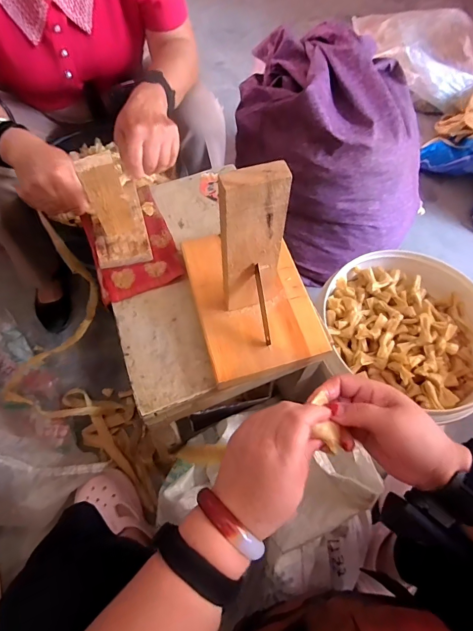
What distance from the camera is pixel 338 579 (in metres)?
0.606

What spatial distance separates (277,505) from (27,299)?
2.984ft

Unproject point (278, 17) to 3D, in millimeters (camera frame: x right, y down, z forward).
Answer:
(208, -1464, 1828)

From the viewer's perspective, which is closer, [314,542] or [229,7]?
[314,542]

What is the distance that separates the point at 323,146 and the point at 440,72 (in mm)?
849

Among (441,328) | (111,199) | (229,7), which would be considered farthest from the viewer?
(229,7)

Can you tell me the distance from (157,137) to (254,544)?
1.686 ft

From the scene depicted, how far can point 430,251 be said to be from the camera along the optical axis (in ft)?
3.707

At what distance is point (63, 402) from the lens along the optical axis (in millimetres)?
848

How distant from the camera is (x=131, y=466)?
0.798 meters

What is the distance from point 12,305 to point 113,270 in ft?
1.980

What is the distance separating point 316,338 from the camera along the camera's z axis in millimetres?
444

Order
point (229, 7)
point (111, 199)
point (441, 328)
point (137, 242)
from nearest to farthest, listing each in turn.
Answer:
point (111, 199) → point (137, 242) → point (441, 328) → point (229, 7)

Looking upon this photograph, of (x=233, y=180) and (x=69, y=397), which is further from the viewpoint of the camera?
(x=69, y=397)

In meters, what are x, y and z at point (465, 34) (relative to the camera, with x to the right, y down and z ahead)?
(0.829, -1.014, 1.347)

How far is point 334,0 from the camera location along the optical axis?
189.9 cm

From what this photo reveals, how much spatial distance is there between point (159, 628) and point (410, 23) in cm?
190.2

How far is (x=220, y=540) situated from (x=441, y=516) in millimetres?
192

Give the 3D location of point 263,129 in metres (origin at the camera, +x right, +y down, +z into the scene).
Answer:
(0.062, -0.425, 0.853)

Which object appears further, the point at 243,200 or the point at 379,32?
the point at 379,32

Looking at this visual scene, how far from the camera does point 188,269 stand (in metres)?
0.487

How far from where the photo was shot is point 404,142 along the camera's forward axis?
821mm

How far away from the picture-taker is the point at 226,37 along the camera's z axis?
1.697 metres
